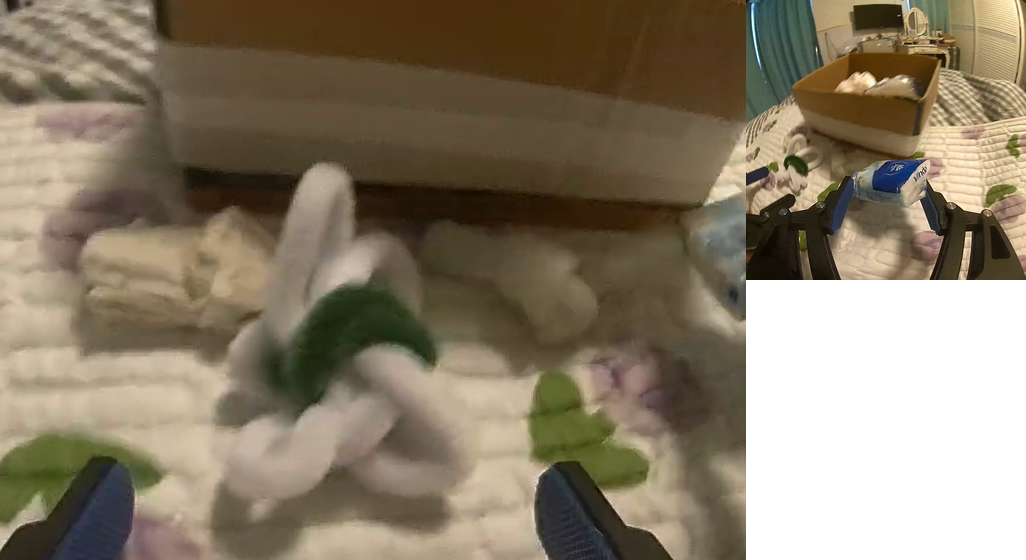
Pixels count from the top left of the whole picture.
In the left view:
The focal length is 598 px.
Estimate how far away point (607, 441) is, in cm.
15.2
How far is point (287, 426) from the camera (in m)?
0.132
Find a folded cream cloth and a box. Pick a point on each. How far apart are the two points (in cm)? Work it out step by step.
Folded cream cloth: at (169, 272), depth ~ 15.9 cm
Box: at (430, 44), depth ~ 15.7 cm
Offset across the image ~ 9.8 cm
Depth offset = 15.9 - 15.7 = 0.2 cm
Total distance = sqrt(offset across the image**2 + depth offset**2) = sqrt(9.8**2 + 0.2**2) = 9.8 cm
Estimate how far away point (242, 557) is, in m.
0.126
